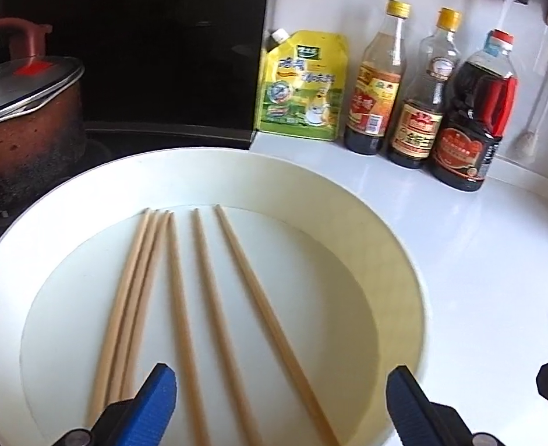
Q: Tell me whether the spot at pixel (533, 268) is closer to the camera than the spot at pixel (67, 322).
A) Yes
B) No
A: B
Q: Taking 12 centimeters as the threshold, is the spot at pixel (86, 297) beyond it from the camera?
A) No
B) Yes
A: B
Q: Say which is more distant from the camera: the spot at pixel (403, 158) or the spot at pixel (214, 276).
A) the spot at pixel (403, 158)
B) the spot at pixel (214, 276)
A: A
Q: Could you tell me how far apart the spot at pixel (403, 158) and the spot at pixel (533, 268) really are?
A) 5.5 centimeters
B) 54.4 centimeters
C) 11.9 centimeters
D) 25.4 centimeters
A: D
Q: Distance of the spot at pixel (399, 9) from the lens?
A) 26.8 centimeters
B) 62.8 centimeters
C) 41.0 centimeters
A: C
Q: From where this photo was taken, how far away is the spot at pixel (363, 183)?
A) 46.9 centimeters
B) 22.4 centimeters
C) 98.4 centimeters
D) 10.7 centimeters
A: A
